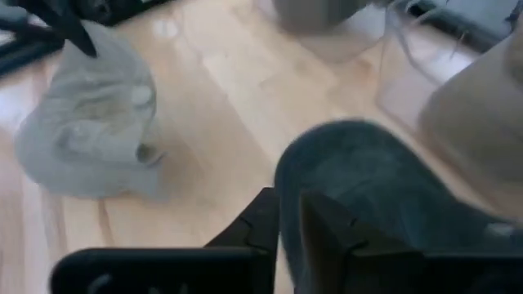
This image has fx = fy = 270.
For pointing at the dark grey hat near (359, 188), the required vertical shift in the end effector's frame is down.
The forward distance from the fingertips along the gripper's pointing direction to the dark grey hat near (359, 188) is 10.4 centimeters.
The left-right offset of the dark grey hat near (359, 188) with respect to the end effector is 7.1 centimeters to the right.
